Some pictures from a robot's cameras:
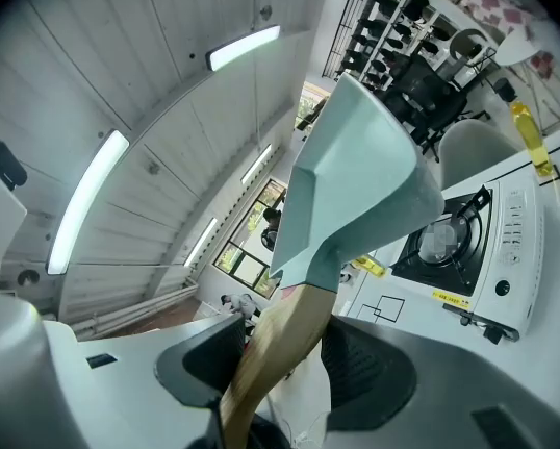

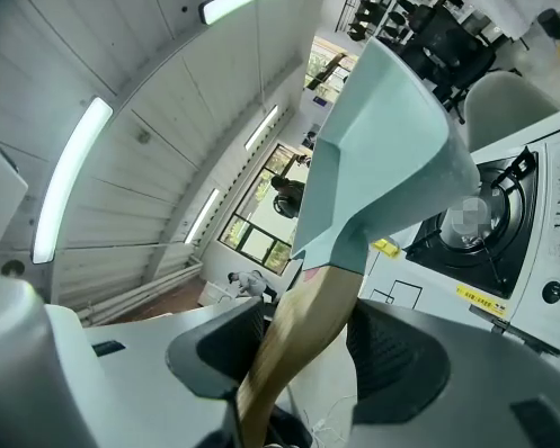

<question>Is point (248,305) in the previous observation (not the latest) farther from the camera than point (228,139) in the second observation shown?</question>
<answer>Yes.</answer>
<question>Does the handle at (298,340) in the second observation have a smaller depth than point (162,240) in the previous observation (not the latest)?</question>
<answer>Yes.</answer>
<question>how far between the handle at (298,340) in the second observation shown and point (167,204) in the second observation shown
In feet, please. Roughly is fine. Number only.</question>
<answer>10</answer>
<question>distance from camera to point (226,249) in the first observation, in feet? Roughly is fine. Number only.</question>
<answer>15</answer>
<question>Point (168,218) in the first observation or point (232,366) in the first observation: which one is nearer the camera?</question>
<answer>point (232,366) in the first observation</answer>
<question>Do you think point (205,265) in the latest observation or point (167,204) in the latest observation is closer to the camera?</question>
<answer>point (167,204) in the latest observation</answer>
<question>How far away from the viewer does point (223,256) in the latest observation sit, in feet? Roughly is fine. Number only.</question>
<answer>15</answer>
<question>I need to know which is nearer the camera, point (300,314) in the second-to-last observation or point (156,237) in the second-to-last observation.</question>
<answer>point (300,314) in the second-to-last observation</answer>
